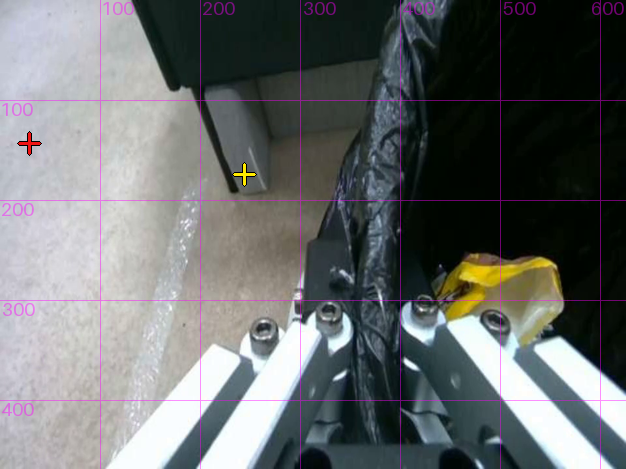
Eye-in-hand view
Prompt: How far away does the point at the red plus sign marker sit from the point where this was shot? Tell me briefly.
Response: About 0.773 m.

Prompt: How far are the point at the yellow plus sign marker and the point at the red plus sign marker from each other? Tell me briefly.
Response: Somewhere around 0.631 m.

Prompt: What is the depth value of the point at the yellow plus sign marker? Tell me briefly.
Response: The depth is 0.551 m.

